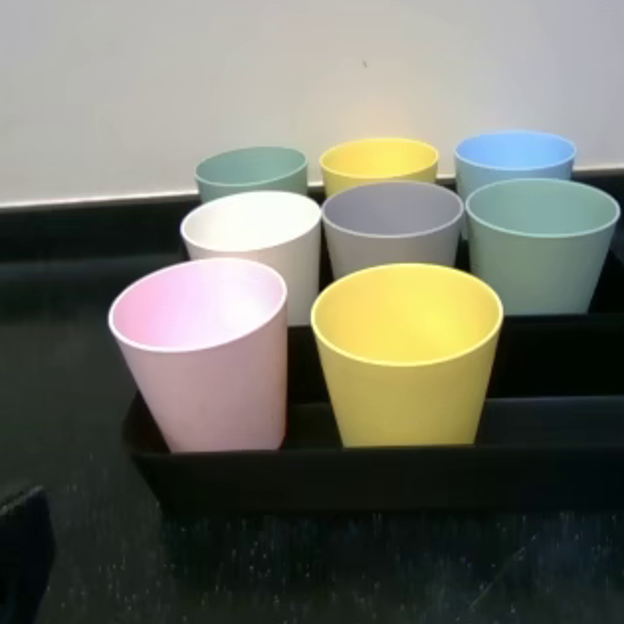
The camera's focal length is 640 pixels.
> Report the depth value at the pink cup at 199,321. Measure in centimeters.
29.5 cm
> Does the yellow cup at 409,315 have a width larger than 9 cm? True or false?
False
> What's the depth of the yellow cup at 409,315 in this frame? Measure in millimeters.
288 mm
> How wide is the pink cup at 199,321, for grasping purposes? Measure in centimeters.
6.6 cm
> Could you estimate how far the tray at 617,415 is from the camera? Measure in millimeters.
315 mm
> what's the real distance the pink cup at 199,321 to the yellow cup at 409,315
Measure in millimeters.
96 mm
